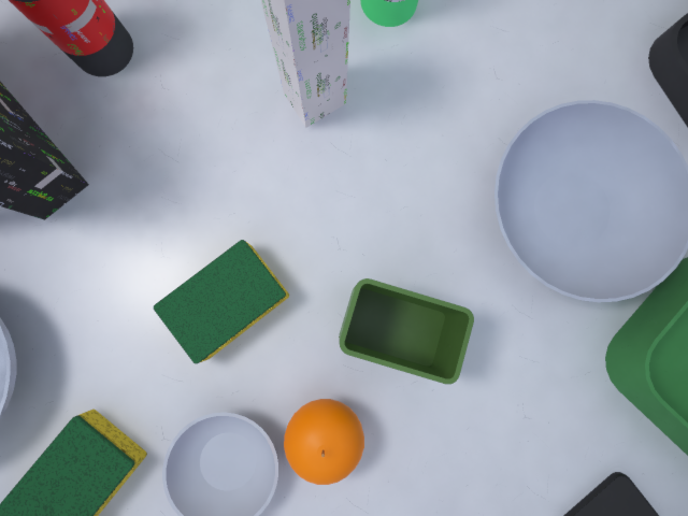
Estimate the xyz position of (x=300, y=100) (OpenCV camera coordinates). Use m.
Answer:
(-0.038, -0.139, 0.415)

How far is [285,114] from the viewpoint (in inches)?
18.70

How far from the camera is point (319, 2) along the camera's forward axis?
300 mm

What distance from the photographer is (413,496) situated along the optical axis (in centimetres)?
43.7

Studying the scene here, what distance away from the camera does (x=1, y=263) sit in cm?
45.5

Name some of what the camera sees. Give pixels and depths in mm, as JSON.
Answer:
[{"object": "bin", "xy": [406, 331], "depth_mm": 450}, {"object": "sponge", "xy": [75, 471], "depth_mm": 404}]

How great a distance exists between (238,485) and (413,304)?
23.2cm

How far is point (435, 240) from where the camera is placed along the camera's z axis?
463 millimetres

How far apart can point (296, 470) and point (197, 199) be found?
26.6 cm

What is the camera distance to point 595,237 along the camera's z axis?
1.514 ft

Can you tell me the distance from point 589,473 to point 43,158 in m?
0.56

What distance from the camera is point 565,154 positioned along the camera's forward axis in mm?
466

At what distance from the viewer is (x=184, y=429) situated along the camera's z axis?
41.1cm

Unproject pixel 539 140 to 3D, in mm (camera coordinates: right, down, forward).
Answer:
(190, -115, 452)

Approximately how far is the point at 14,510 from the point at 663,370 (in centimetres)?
59.7
